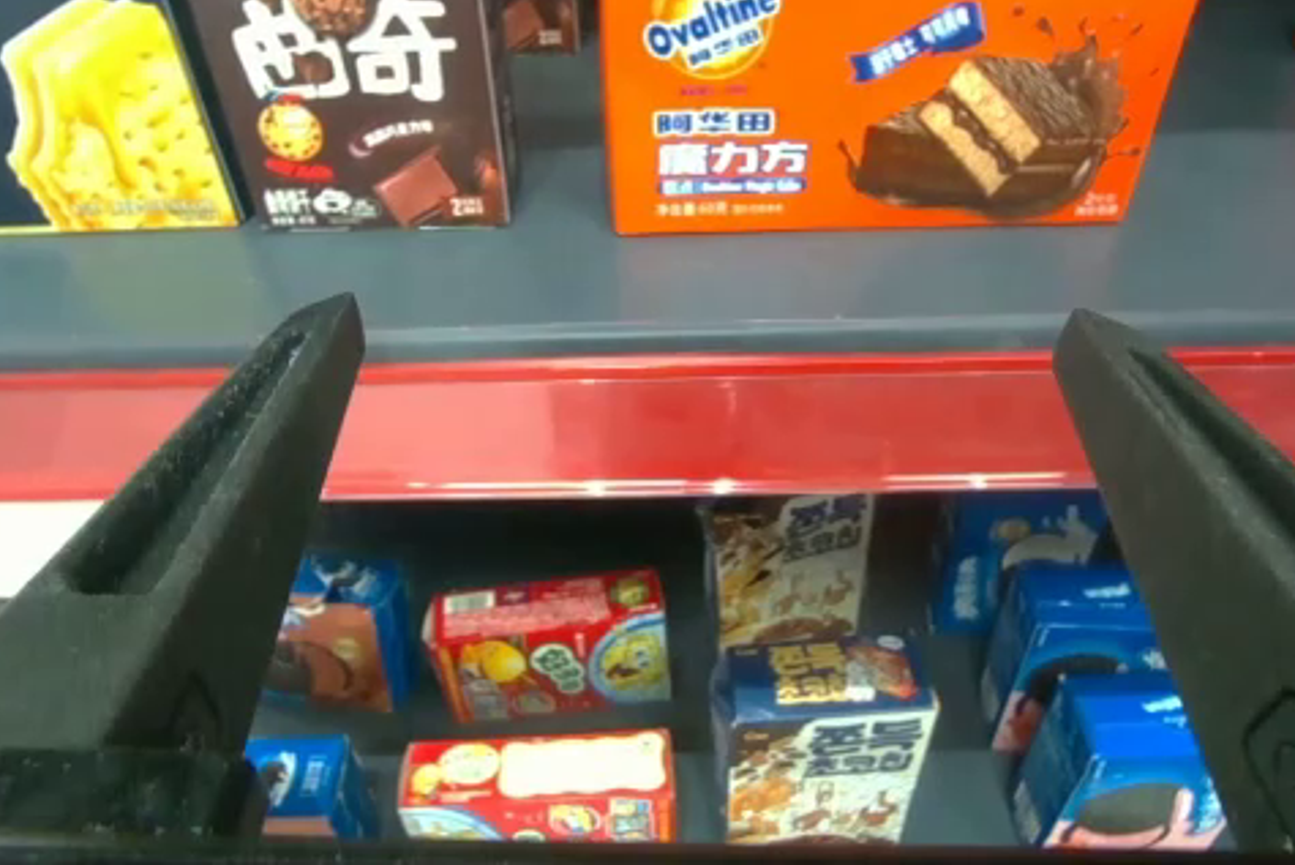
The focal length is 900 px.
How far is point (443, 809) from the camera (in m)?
0.501
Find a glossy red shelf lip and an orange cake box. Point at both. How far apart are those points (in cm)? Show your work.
Glossy red shelf lip: pixel (579, 427), depth ≈ 26.6 cm
Orange cake box: pixel (890, 50), depth ≈ 27.4 cm
Difference across the image ≈ 14.8 cm
Depth difference = 27.4 - 26.6 = 0.8 cm
Distance = √(difference across the image² + depth difference²) = √(14.8² + 0.8²) = 14.8 cm
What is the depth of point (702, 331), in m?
0.269
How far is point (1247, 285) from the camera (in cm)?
28.1
